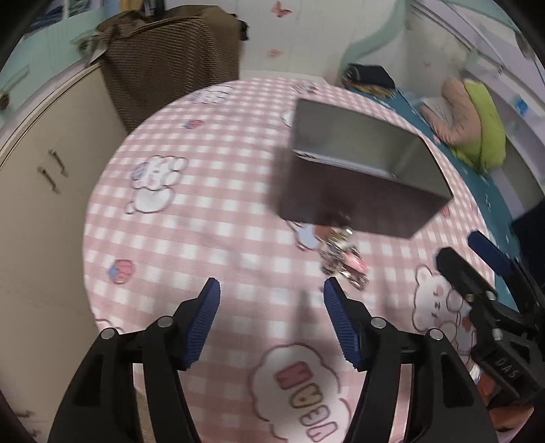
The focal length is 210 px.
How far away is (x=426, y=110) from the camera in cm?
103.4

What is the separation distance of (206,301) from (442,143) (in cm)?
154.5

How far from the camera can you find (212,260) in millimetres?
155

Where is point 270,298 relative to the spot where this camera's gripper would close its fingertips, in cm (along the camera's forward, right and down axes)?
(1.5, -0.2, 1.5)

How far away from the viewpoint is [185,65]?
530 millimetres

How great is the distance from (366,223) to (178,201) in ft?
0.552

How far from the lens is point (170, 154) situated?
0.210 metres

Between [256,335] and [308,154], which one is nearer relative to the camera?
[256,335]

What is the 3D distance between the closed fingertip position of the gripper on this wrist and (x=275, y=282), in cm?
2.2

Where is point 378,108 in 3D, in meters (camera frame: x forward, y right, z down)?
(0.348, 0.219, -0.251)

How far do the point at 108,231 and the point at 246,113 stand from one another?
0.231 metres

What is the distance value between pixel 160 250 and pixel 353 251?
0.160m

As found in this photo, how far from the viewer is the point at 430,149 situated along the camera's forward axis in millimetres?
301

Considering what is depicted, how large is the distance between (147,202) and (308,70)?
5.236 feet

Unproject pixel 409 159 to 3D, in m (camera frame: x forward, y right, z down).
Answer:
(0.198, 0.157, -0.080)

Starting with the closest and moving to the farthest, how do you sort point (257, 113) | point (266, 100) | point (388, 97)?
point (257, 113) → point (266, 100) → point (388, 97)

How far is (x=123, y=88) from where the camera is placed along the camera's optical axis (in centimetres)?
56.8

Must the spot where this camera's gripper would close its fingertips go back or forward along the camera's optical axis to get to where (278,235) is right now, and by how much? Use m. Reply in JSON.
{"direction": "forward", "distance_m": 0.042}

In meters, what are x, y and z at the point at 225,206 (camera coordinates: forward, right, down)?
(0.181, -0.042, -0.019)

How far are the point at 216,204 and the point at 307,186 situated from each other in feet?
0.275

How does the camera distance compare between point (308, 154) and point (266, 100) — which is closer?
point (308, 154)

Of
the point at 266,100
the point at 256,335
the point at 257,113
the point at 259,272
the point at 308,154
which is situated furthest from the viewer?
the point at 266,100

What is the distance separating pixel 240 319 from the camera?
135 millimetres

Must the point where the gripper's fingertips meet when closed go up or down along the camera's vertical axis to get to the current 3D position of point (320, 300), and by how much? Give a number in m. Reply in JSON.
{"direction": "down", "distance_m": 0.018}

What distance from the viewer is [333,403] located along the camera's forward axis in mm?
107

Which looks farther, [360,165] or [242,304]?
[360,165]

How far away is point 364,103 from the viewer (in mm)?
348
